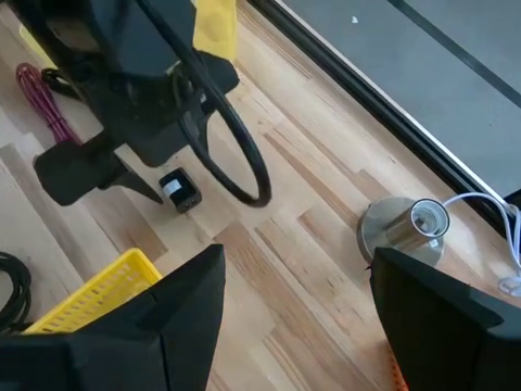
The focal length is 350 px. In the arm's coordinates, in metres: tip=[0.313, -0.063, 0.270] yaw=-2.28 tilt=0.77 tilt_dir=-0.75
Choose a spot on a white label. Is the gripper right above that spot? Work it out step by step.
White label: at (176, 186)
Going straight down, the gripper lands at: (268, 323)
Error right in the picture ≈ -0.100 m
Error up in the picture ≈ 0.135 m
Picture right, in the arm's axes = (cos(yaw), sin(yaw)) = (cos(-2.28), sin(-2.28)) = (-0.651, -0.759)
Picture up, in the arm's axes = (-sin(yaw), cos(yaw)) = (0.759, -0.651)
Move = error right × picture right + error up × picture up = -0.100 × (-0.651, -0.759) + 0.135 × (0.759, -0.651) = (0.168, -0.012) m
New position = tip + move = (0.313, -0.063) + (0.168, -0.012) = (0.481, -0.075) m
Distance to move = √(0.168² + (-0.012)²) = 0.168 m
Lined up (within 0.02 m)? 0.168 ≥ 0.02, so no
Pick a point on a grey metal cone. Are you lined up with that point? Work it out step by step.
Grey metal cone: at (409, 227)
Going straight down, the gripper lands at: (268, 323)
Error right in the picture ≈ 0.143 m
Error up in the picture ≈ 0.090 m
Picture right, in the arm's axes = (cos(yaw), sin(yaw)) = (cos(-2.28), sin(-2.28)) = (-0.651, -0.759)
Picture up, in the arm's axes = (-sin(yaw), cos(yaw)) = (0.759, -0.651)
Move = error right × picture right + error up × picture up = 0.143 × (-0.651, -0.759) + 0.090 × (0.759, -0.651) = (-0.025, -0.167) m
New position = tip + move = (0.313, -0.063) + (-0.025, -0.167) = (0.288, -0.230) m
Distance to move = √((-0.025)² + (-0.167)²) = 0.169 m
Lined up (within 0.02 m)? 0.169 ≥ 0.02, so no
